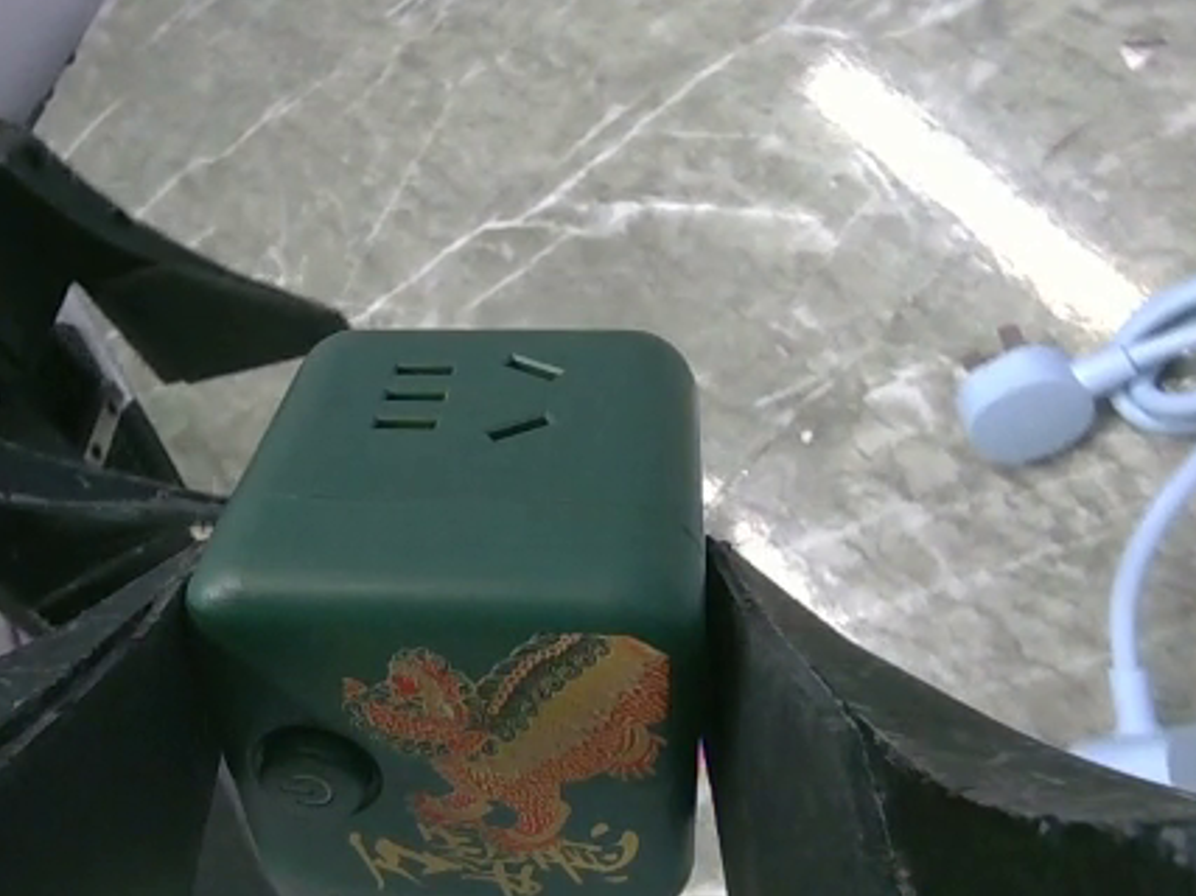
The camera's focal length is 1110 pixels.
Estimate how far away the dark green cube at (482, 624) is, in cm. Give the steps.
Physical span ≈ 5.4 cm
Endpoints: (191, 624), (704, 624)
Span in the image = 704 − 191 = 513 px
Depth = focal length × physical span / span in the image = 1110 × 5.4 / 513 = 11.7 cm
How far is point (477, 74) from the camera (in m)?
0.500
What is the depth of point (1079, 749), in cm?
30.4
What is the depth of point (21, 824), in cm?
8.3
